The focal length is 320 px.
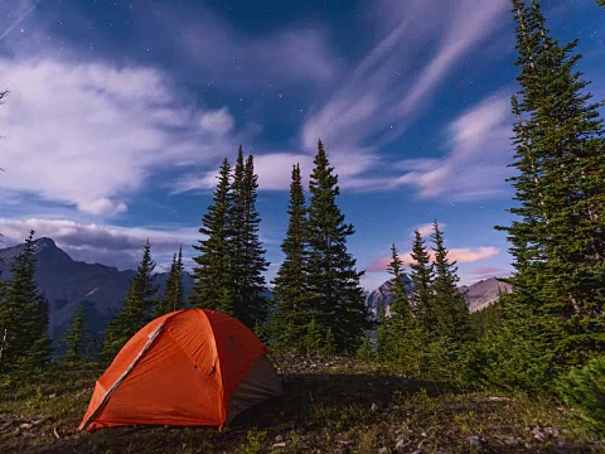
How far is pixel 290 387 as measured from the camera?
9.95 m

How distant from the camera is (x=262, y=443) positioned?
21.4 ft

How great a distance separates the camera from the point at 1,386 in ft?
37.6

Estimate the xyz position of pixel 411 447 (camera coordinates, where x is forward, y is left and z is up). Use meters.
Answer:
(6.25, -2.02, -4.19)

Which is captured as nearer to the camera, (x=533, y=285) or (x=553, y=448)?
(x=553, y=448)

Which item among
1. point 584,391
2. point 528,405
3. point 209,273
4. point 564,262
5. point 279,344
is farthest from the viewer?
point 209,273

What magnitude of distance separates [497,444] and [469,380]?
4.87 meters

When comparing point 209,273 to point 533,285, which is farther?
point 209,273

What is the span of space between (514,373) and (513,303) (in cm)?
422

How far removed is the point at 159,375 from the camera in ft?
24.7

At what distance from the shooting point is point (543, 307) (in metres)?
11.3

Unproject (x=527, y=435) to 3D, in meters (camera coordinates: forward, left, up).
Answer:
(6.48, -4.23, -3.98)

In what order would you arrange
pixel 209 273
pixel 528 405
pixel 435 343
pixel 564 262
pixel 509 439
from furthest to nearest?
pixel 209 273 → pixel 435 343 → pixel 564 262 → pixel 528 405 → pixel 509 439

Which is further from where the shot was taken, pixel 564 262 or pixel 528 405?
pixel 564 262

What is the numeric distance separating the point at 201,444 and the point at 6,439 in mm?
4446

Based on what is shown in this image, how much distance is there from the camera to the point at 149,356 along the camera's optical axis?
7.79m

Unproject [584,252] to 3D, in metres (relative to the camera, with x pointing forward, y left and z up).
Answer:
(11.34, -9.13, -0.85)

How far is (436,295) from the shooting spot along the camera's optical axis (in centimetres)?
3672

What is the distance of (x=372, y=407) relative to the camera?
8191 millimetres

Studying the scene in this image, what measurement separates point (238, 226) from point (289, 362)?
18.9 metres

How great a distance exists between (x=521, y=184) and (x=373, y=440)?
40.2ft

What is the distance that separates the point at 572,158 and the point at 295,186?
22283mm

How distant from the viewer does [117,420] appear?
701 cm
